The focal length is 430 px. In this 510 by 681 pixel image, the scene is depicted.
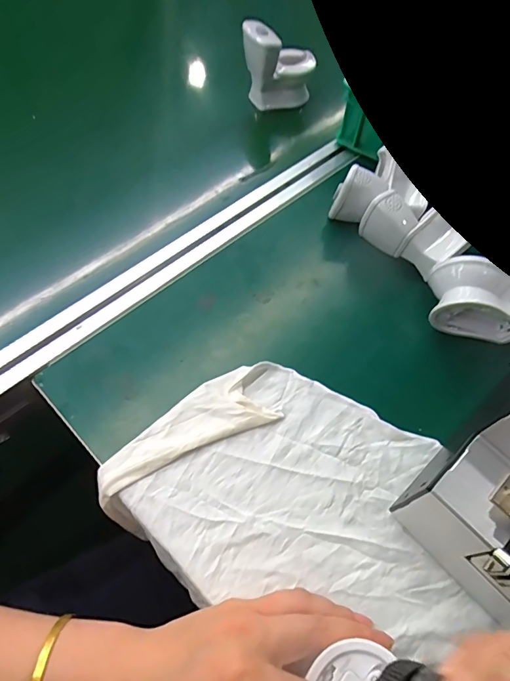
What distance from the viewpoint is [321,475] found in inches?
13.71

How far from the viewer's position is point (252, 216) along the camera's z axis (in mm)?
495

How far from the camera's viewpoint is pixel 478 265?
40.4 centimetres

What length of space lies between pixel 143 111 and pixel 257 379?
135.7 centimetres

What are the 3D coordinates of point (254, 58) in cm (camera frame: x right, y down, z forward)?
(-0.1, -37.4, 56.7)

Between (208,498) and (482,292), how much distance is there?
0.30 m

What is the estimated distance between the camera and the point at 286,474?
34.6 cm

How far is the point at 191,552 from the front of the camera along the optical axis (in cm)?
31.2

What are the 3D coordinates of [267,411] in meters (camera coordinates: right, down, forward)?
(0.011, 0.061, 0.367)

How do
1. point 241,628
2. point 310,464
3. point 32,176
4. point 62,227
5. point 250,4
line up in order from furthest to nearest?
point 250,4
point 62,227
point 32,176
point 310,464
point 241,628

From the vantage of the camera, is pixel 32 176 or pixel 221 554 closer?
pixel 221 554

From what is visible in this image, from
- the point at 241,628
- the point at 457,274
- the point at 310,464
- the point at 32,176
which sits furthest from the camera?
the point at 32,176

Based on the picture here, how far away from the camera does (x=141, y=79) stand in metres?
1.32

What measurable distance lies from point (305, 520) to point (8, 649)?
0.21 m

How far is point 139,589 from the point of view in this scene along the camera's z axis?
43.9cm

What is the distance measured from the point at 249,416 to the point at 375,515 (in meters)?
0.12

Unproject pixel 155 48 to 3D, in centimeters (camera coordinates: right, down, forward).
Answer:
(-29.9, -87.5, 128.0)

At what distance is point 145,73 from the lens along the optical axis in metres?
1.32

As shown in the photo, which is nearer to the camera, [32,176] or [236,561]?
[236,561]

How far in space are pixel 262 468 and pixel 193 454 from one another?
57 millimetres

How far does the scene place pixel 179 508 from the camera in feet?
1.07

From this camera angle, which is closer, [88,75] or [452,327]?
[452,327]

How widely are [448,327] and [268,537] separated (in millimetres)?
262
